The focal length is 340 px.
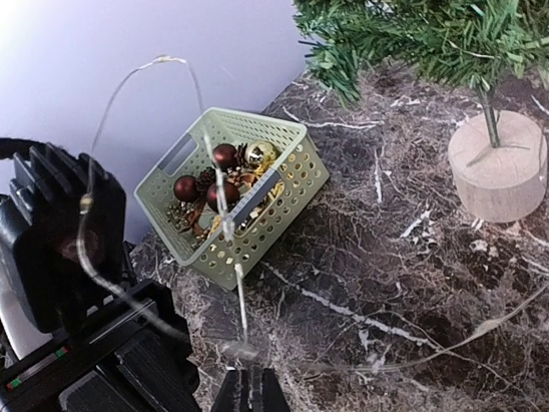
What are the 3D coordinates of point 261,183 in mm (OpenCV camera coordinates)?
(-13, -23, 360)

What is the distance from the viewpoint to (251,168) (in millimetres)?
502

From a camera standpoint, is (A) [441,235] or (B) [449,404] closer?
(B) [449,404]

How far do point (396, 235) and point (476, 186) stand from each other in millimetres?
99

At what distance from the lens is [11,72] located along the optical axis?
1.438 feet

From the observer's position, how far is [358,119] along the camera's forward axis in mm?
471

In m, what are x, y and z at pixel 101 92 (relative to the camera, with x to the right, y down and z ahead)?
(-0.308, -0.206, 0.541)

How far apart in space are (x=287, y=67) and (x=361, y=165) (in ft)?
1.304

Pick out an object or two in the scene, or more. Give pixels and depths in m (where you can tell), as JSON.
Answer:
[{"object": "basket", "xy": [291, 190], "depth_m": 0.400}, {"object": "thin wire light string", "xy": [229, 230]}]

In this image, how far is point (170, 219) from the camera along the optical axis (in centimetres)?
56.2

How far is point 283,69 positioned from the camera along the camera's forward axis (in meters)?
0.708

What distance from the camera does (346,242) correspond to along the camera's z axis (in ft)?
1.172

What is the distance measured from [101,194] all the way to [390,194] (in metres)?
0.327

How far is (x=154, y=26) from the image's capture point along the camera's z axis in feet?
1.785

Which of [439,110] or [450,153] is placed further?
[439,110]

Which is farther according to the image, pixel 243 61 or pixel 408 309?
pixel 243 61

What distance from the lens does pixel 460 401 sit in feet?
0.659

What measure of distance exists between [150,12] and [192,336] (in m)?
0.547
